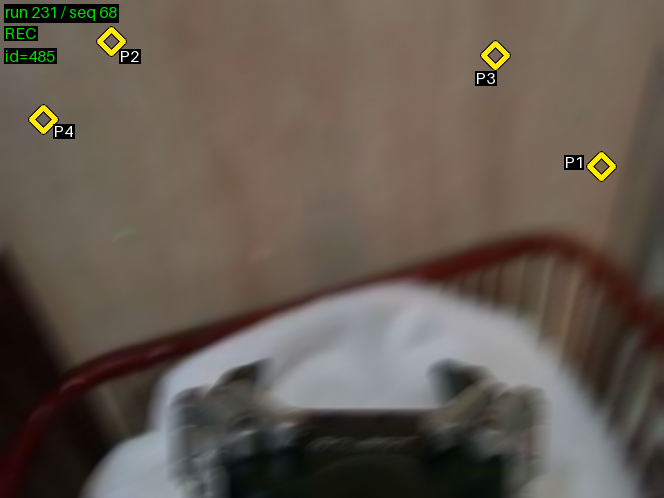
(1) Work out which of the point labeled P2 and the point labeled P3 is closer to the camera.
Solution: point labeled P2
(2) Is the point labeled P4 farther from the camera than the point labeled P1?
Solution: Nope
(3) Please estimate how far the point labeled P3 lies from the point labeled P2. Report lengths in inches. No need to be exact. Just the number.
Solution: 10
